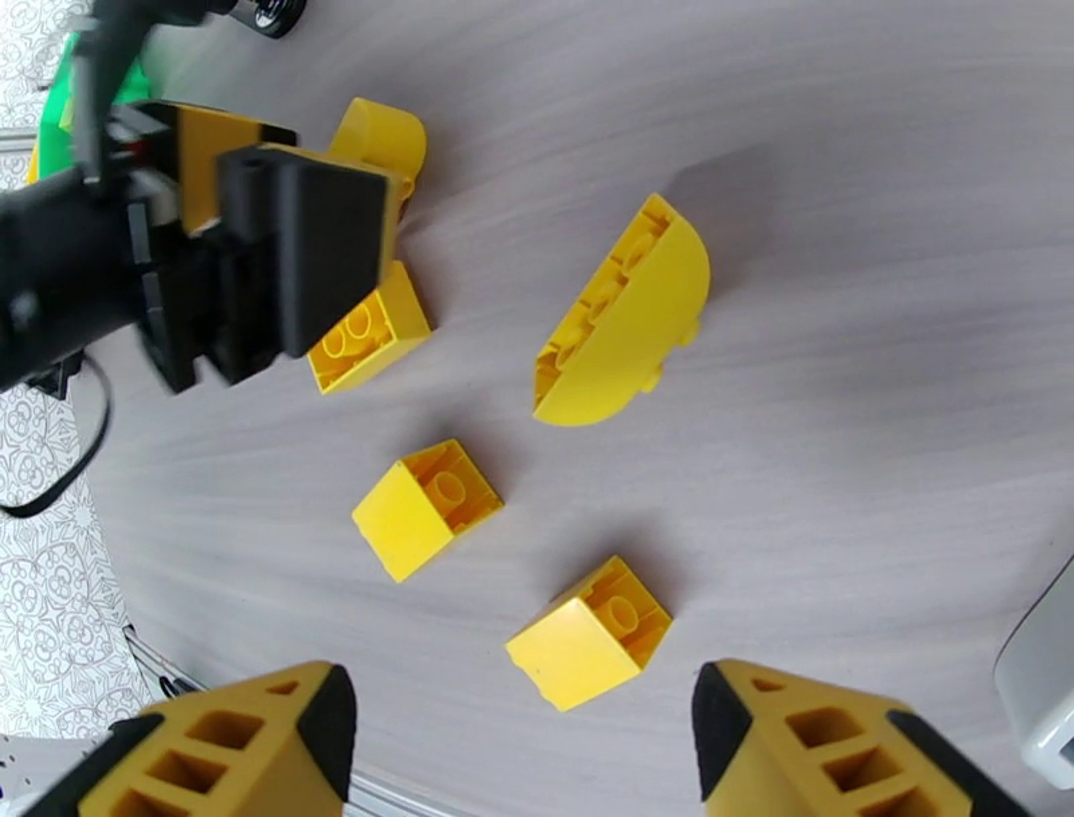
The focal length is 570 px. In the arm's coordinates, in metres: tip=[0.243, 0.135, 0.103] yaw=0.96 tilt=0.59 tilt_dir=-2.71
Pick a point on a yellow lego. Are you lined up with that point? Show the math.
Yellow lego: at (595, 640)
Where the gripper would land: (696, 520)
Error right in the image ~ -0.019 m
Error up in the image ~ -0.030 m
Image right, in the arm's axes = (cos(yaw), sin(yaw)) = (cos(0.96), sin(0.96)) = (0.574, 0.819)
Image up, in the arm's axes = (-sin(yaw), cos(yaw)) = (-0.819, 0.574)
Move = error right * image right + error up * image up = -0.019 * (0.574, 0.819) + (-0.030) * (-0.819, 0.574) = (0.014, -0.033) m
New position = tip + move = (0.243, 0.135) + (0.014, -0.033) = (0.257, 0.102) m
Length of the move = sqrt(0.014**2 + (-0.033)**2) = 0.036 m
Lined up (within 0.02 m)? 0.036 >= 0.02, so no
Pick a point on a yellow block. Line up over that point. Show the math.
Yellow block: at (377, 135)
Where the gripper would land: (696, 520)
Error right in the image ~ -0.099 m
Error up in the image ~ 0.126 m
Image right, in the arm's axes = (cos(yaw), sin(yaw)) = (cos(0.96), sin(0.96)) = (0.574, 0.819)
Image up, in the arm's axes = (-sin(yaw), cos(yaw)) = (-0.819, 0.574)
Move = error right * image right + error up * image up = -0.099 * (0.574, 0.819) + 0.126 * (-0.819, 0.574) = (-0.160, -0.009) m
New position = tip + move = (0.243, 0.135) + (-0.160, -0.009) = (0.083, 0.126) m
Length of the move = sqrt((-0.160)**2 + (-0.009)**2) = 0.160 m
Lined up to begin with (within 0.02 m)? 0.160 >= 0.02, so no
